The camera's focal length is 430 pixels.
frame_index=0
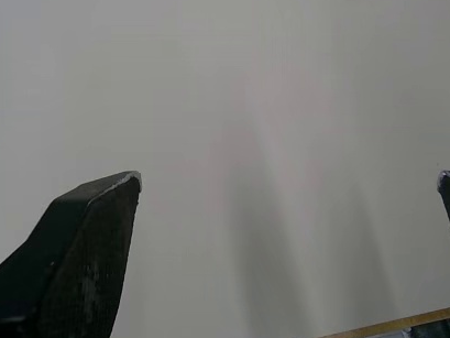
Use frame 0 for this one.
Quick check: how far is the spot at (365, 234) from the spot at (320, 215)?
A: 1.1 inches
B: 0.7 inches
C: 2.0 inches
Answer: B
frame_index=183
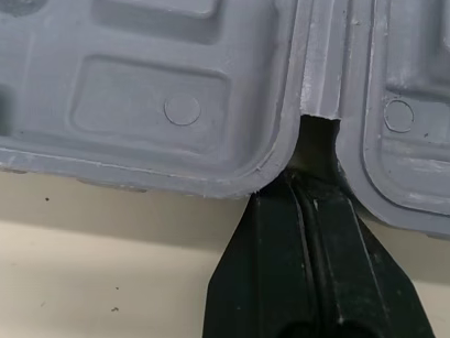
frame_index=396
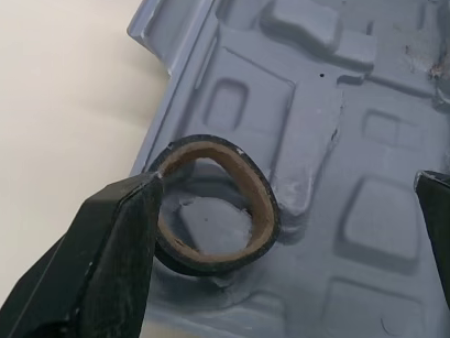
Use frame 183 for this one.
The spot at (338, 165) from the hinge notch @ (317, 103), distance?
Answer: 0.5 inches
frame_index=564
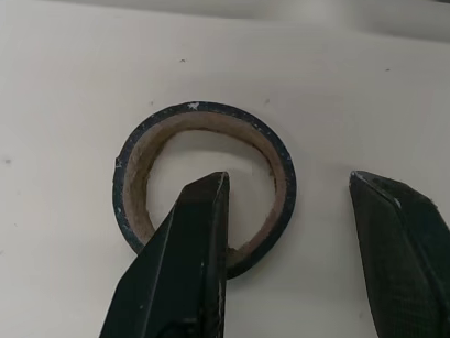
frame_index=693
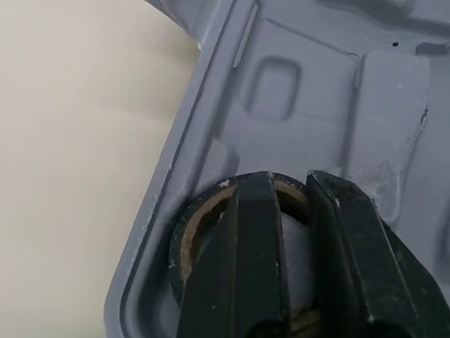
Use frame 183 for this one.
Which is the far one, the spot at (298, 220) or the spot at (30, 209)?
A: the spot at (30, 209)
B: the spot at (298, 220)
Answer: A
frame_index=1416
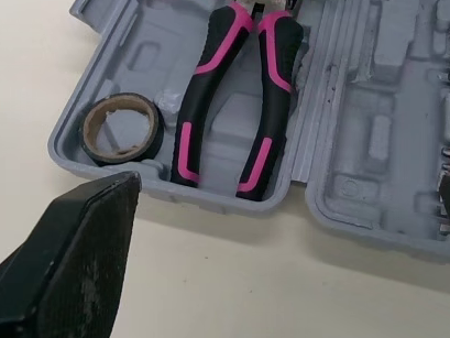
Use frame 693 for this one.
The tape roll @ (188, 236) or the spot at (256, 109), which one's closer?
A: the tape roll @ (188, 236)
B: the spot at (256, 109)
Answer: A
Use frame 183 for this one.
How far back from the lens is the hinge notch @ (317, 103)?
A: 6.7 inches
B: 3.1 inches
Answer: B
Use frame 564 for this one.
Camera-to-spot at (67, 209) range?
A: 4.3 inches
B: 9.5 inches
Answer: A
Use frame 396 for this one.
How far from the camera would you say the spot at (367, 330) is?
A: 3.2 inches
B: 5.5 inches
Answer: B
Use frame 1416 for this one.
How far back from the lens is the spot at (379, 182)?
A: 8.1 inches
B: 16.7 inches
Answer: A
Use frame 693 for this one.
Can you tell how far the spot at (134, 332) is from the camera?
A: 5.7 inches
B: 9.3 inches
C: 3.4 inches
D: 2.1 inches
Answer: C
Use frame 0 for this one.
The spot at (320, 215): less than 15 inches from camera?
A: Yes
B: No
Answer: A
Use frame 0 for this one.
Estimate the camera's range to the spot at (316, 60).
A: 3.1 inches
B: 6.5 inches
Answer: B
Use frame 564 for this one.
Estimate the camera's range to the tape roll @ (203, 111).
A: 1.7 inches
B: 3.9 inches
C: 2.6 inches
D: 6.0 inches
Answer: B
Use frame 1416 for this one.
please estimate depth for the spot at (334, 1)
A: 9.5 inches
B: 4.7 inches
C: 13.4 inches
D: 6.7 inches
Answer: A
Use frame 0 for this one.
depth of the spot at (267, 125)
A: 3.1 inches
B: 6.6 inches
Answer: B
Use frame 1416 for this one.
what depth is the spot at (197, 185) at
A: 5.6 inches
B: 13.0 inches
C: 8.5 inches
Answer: C
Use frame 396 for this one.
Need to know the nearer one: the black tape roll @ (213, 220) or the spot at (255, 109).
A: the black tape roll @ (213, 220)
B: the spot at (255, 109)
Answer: A
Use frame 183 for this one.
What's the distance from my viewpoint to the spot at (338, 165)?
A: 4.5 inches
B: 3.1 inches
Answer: B
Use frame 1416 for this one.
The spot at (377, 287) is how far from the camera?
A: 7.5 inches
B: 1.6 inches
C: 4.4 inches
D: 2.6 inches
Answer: A
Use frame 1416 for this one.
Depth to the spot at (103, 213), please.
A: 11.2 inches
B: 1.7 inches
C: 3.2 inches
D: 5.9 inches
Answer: C
